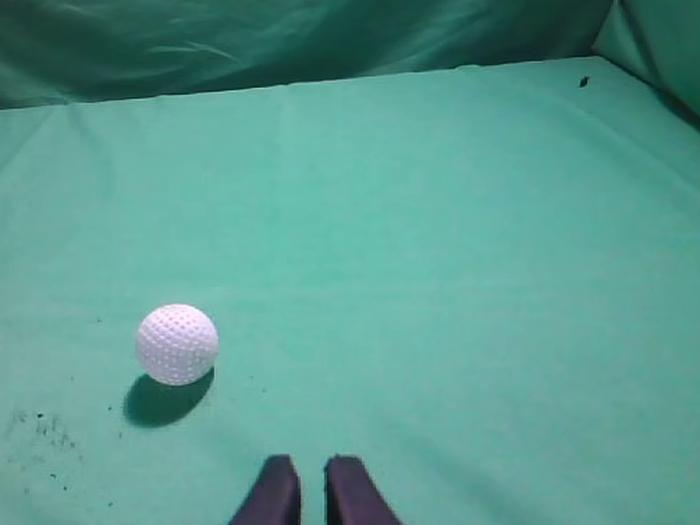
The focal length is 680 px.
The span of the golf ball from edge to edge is 40 millimeters.
